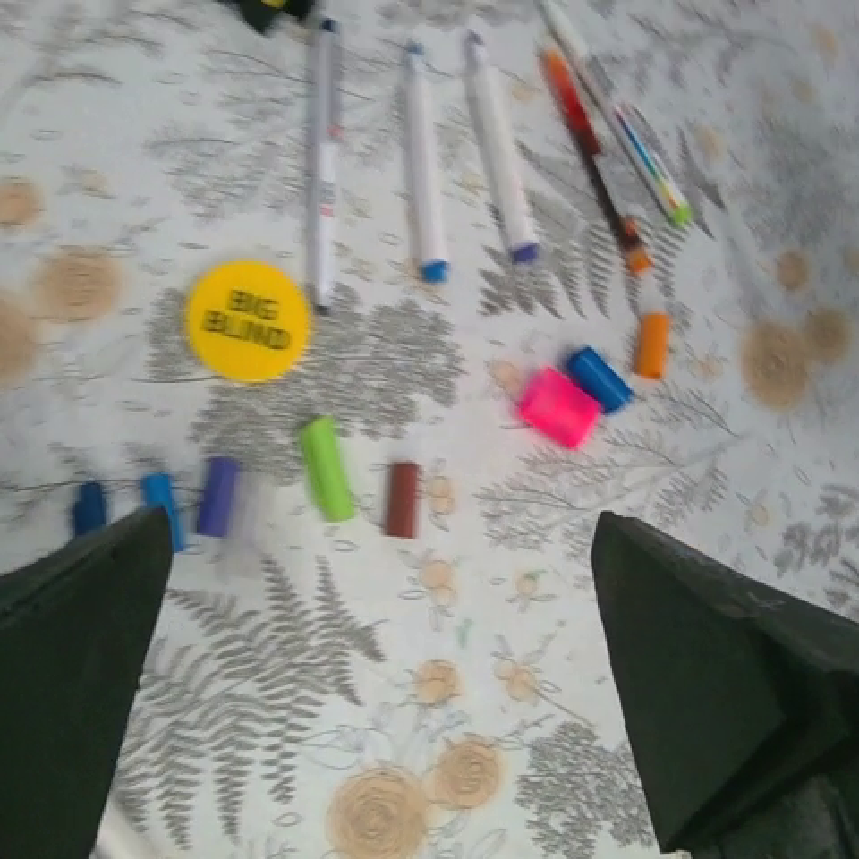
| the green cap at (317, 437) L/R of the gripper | Left. |
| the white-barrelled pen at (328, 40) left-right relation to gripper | Left. |
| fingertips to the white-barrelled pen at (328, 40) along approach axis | 26.3 cm. |
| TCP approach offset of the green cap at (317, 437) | 11.4 cm. |
